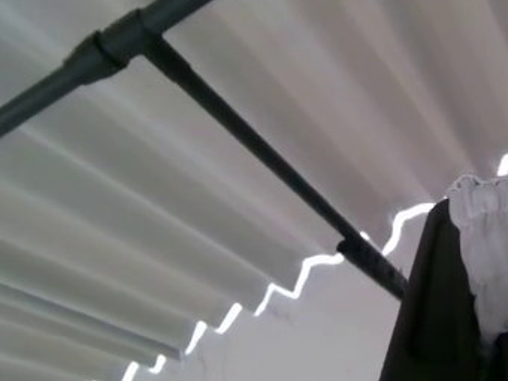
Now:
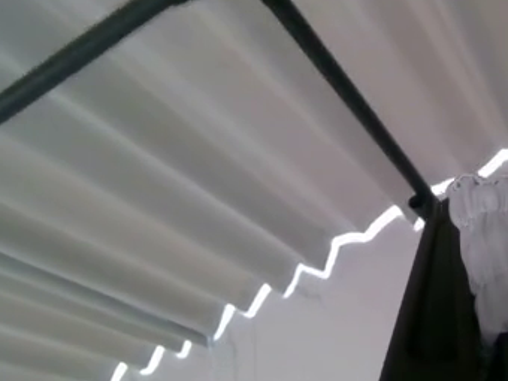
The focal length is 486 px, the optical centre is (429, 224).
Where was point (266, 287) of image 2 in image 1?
[237, 306]
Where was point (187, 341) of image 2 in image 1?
[160, 355]
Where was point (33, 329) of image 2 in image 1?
[6, 345]
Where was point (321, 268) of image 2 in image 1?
[291, 288]
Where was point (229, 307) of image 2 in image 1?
[201, 324]
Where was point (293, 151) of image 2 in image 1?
[259, 177]
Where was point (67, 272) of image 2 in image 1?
[39, 291]
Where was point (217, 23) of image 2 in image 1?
hidden
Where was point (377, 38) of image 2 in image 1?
[337, 72]
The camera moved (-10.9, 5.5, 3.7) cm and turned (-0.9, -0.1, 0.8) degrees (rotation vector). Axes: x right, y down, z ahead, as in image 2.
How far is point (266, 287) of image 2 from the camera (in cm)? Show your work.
Match in image 1: (237, 306)
Lens distortion: small
With the camera's turn undone = (237, 306) rotated by (0.9, 0.1, -0.8) degrees = (240, 301)
Disparity in x = 240 - 266 = -26 px
Pixels from centre = 240 - 429 = -189 px
Depth = (focal length · move right - pixels from centre · move ahead) / disparity = (486 · (-10.9) - (-189) · 3.7) / (-26) = (-5297.4 - (-699.3)) / (-26) = -4598.1 / (-26) = 176.9 cm
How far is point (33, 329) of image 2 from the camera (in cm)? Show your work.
Match in image 1: (6, 345)
Lens distortion: too large to triangulate
Estimated depth ≈ 157.7 cm
